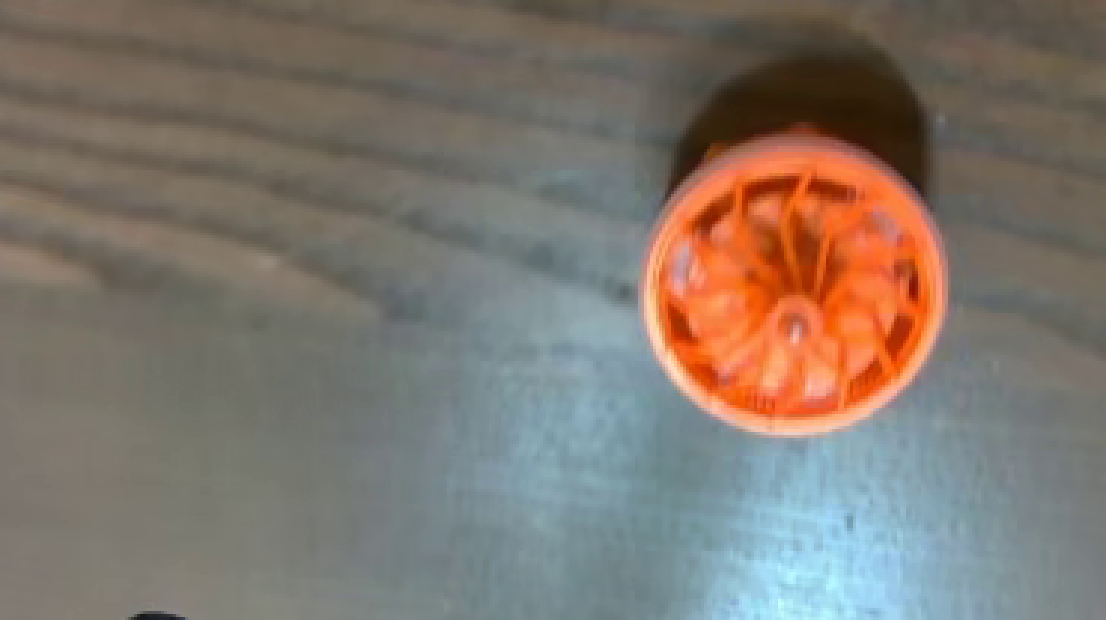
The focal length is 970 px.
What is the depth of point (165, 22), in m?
0.182
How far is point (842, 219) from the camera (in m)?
0.157
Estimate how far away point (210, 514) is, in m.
0.223
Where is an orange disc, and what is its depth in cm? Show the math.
Pixel: (797, 260)
Opposite edges: (654, 230), (934, 342)
Apparent size = √((934 − 654)² + (342 − 230)²) = 302 px
True size ≈ 5.0 cm
Depth = focal length × true size / apparent size = 970 × 5.0 / 302 = 16.1 cm
